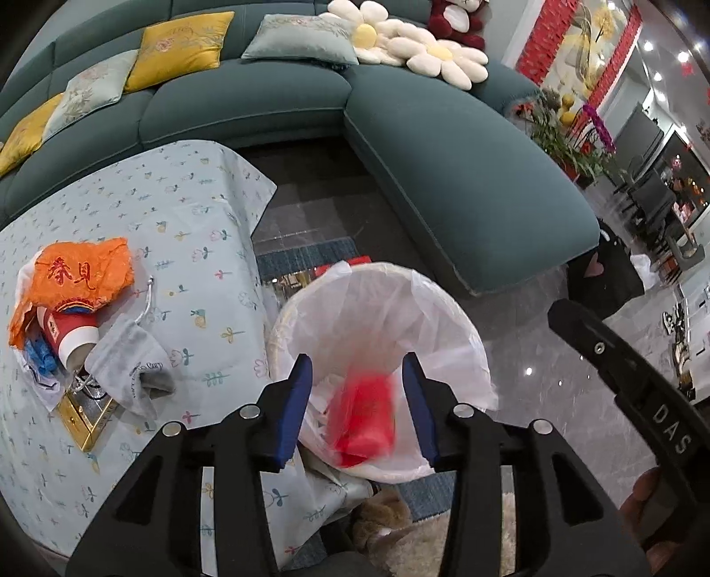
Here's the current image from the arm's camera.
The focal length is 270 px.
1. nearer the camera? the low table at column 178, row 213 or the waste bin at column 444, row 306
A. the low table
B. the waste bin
A
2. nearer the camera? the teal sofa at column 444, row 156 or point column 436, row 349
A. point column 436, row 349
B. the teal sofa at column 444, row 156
A
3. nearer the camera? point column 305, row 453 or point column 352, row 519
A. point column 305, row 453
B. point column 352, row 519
A
